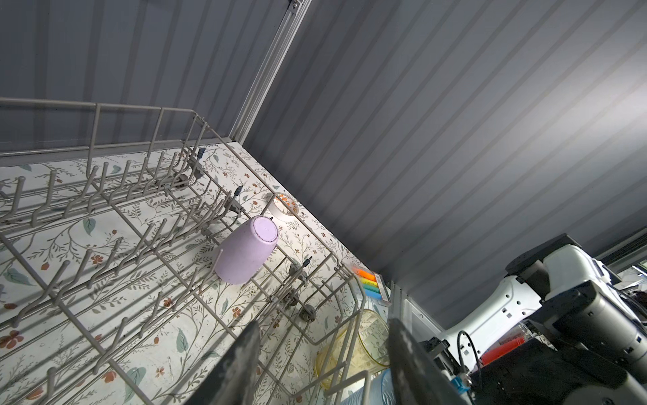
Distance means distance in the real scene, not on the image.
<question>Pixel column 313, row 223 is how far from pixel column 212, row 154?</question>
<answer>Estimated: 36 centimeters.</answer>
<question>What is the distance between the camera and pixel column 575, row 205?</question>
<answer>Roughly 56 centimeters.</answer>
<question>How much farther into the scene does pixel column 305, row 36 lie than pixel column 225, row 35?</question>
<answer>13 centimeters behind.</answer>
<question>Please compare pixel column 445, row 216 and pixel column 219, row 305 and say which is nearer to the camera.</question>
<answer>Pixel column 219, row 305.</answer>
<question>Tell me the distance from the viewpoint to pixel column 212, row 154.</question>
<answer>Roughly 66 centimeters.</answer>
